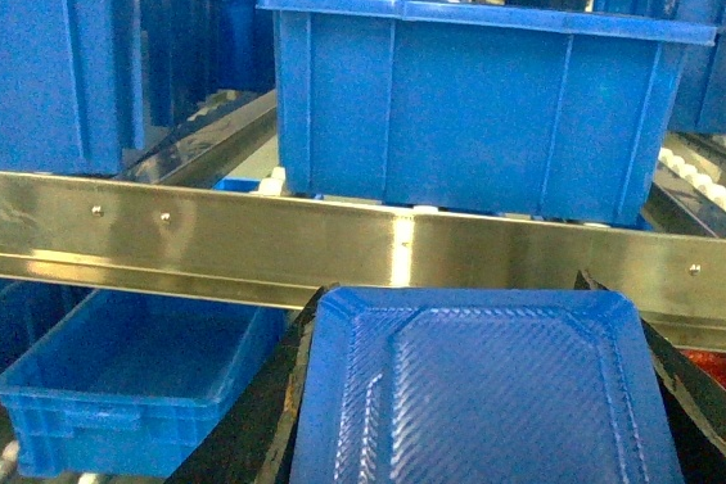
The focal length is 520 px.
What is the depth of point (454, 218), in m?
0.387
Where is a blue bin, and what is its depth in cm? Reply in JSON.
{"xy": [436, 384], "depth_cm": 6.5}
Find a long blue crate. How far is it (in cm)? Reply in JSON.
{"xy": [392, 85], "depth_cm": 40.6}
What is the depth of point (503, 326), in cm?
7.0
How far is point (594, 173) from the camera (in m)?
0.425
